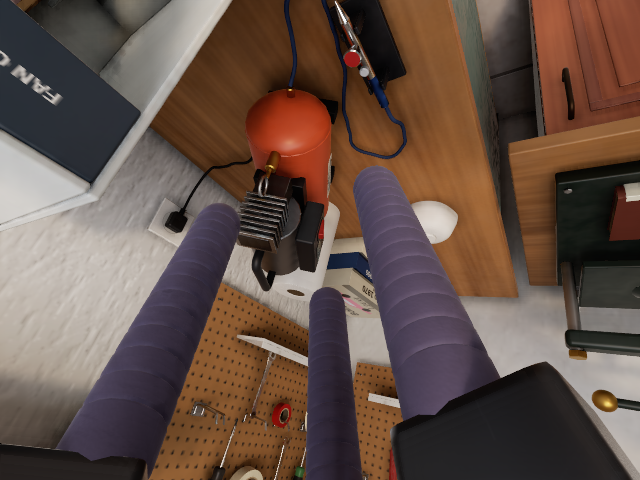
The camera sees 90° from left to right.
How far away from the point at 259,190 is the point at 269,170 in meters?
0.039

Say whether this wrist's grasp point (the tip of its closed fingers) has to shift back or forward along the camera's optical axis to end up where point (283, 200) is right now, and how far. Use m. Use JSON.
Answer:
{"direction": "forward", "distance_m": 0.306}

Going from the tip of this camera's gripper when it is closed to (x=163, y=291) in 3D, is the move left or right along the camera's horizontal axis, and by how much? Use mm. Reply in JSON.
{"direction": "left", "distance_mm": 35}

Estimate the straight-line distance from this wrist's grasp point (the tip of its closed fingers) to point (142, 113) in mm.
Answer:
115

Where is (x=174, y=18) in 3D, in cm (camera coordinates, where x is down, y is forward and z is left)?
(-21.7, 31.4, 14.2)

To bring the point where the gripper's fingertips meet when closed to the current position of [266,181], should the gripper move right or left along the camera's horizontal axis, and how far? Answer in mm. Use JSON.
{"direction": "left", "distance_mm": 67}

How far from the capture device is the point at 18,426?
0.501 meters

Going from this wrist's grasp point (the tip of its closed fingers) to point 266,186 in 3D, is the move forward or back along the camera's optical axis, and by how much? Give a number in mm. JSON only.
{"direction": "forward", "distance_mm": 299}

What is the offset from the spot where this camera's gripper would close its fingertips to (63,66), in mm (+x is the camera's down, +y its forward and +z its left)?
(-75, 2, 109)

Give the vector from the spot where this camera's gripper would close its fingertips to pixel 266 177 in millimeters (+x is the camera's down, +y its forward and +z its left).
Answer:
(-80, 287, 66)

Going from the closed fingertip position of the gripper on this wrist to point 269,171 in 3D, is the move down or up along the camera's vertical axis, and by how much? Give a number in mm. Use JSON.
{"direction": "up", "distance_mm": 90}

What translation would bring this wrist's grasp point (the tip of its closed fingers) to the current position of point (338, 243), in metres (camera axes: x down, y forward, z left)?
(0.013, 0.800, -0.060)

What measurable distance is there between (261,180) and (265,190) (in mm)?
27

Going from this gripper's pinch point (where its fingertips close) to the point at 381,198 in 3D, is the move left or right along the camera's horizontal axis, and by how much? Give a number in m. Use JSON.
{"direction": "right", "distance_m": 0.024}

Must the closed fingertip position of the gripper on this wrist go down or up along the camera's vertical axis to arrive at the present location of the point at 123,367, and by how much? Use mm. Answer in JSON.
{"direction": "down", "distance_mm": 29}

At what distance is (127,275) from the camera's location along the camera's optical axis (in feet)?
2.122

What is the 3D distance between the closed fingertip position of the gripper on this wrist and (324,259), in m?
0.604

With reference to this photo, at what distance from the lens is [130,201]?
0.661m

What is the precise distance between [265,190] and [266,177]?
1.9cm

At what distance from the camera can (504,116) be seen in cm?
141.3
